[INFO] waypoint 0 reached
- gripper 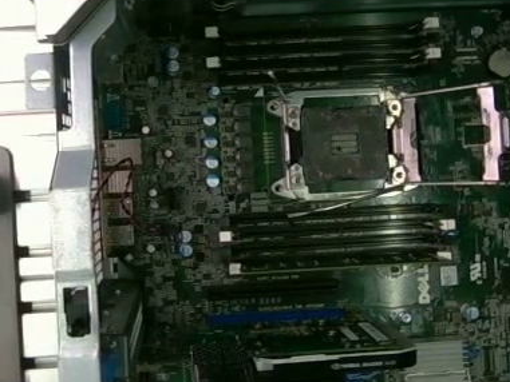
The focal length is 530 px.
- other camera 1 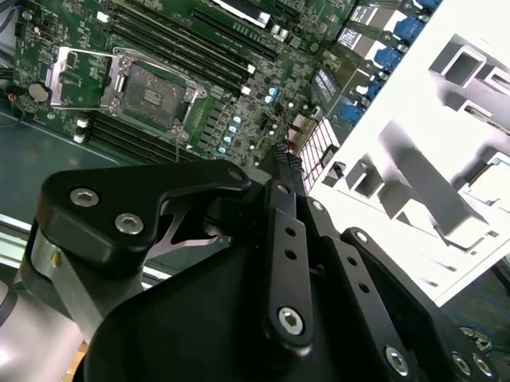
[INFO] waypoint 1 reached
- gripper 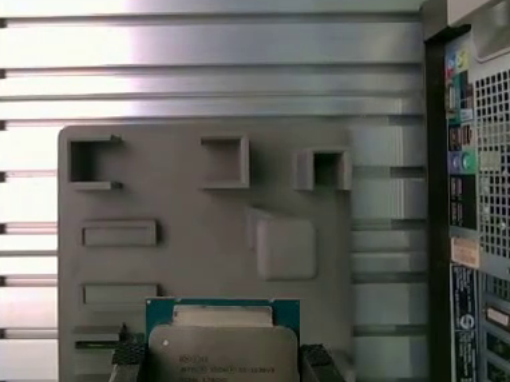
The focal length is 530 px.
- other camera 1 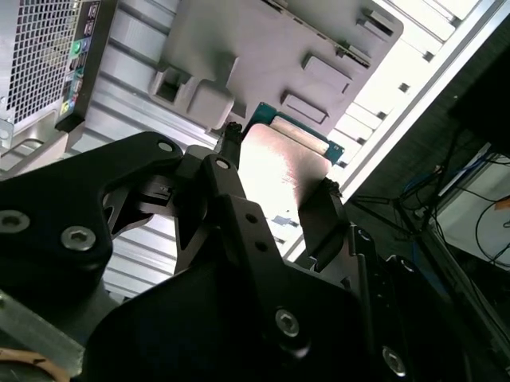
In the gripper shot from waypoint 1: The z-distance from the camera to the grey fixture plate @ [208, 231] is 39.7cm.
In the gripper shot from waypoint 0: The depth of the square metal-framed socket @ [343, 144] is 37.1cm.
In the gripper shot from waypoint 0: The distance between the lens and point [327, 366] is 30.5cm.
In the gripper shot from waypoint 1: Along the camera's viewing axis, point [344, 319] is 41.0cm out.
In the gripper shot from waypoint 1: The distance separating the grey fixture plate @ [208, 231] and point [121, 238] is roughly 6.4cm.
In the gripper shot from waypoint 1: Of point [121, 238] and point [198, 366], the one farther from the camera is point [121, 238].
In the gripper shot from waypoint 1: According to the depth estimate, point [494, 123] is 34.0cm from the camera.
